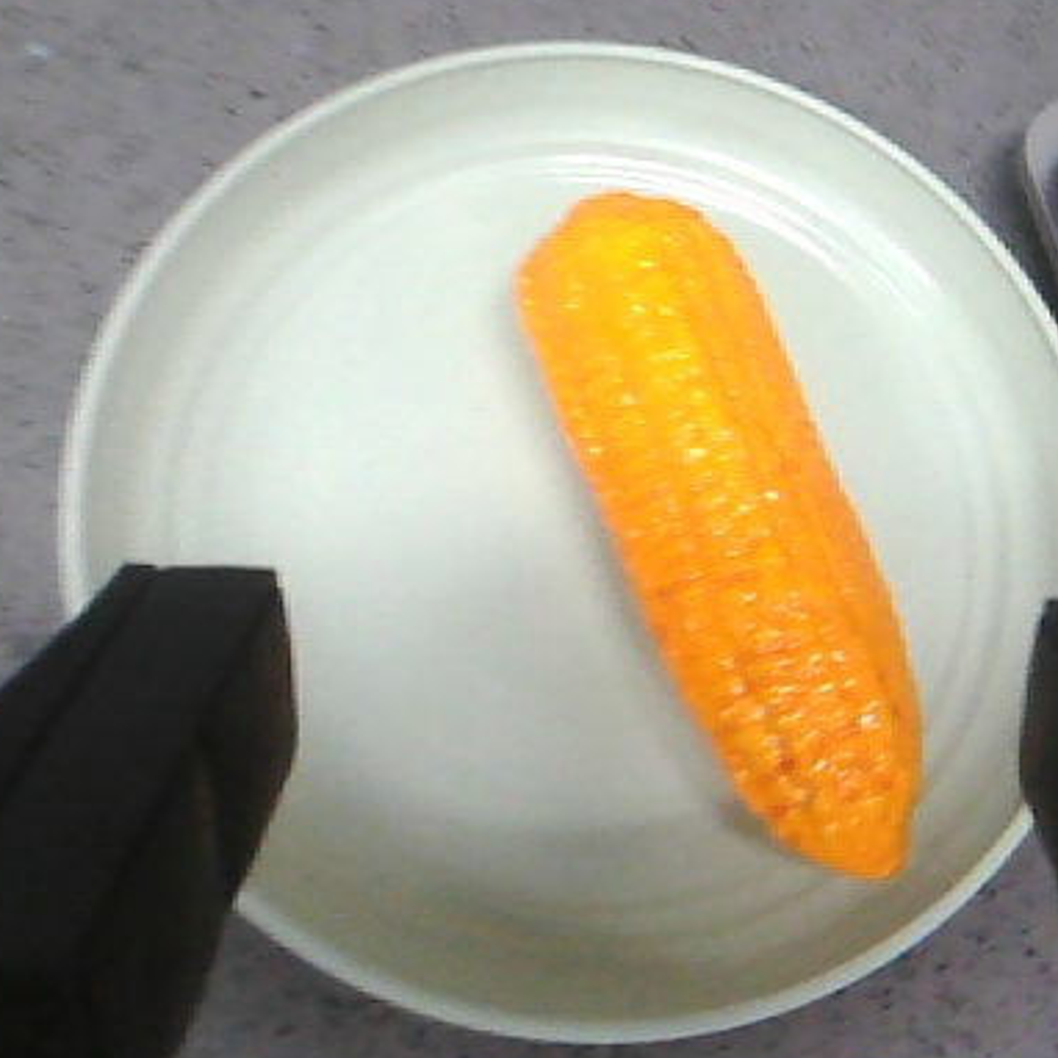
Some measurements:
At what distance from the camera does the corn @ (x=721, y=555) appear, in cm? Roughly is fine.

Around 24cm

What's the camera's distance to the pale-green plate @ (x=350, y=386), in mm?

Around 280mm

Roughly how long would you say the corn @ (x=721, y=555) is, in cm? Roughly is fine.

Around 13cm

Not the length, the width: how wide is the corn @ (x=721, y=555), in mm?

Around 45mm

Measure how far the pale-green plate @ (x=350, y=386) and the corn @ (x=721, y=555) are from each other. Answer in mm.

Around 89mm

